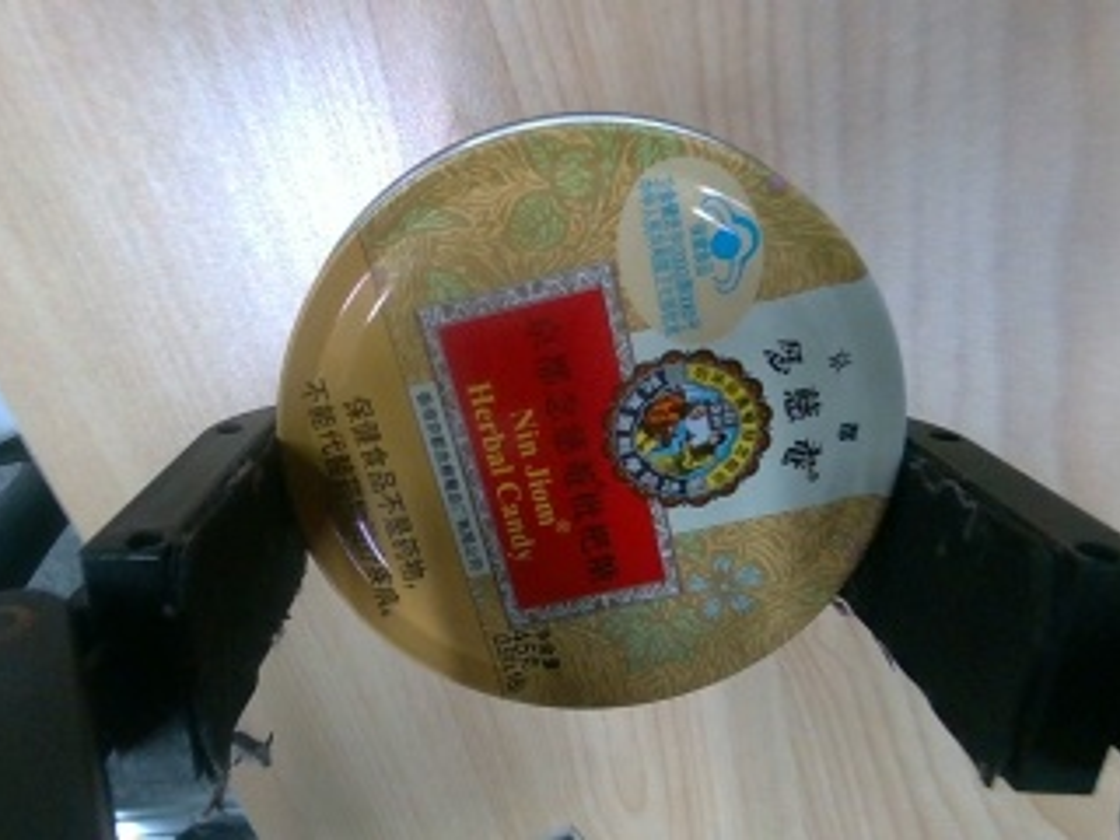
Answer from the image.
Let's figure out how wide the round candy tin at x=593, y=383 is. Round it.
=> about 0.07 m
